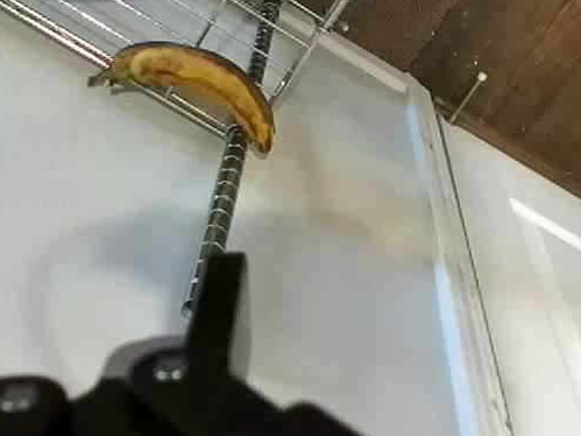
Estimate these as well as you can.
**Guess how far point (537, 143) is from the lens. Use cm. Reply in plain English.**
Relative to the camera, point (537, 143) sits at a depth of 156.0 cm.

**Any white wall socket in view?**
no

**Give the pixel coordinates of the banana.**
(192, 71)

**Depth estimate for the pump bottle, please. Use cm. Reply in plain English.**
I don't see a pump bottle.

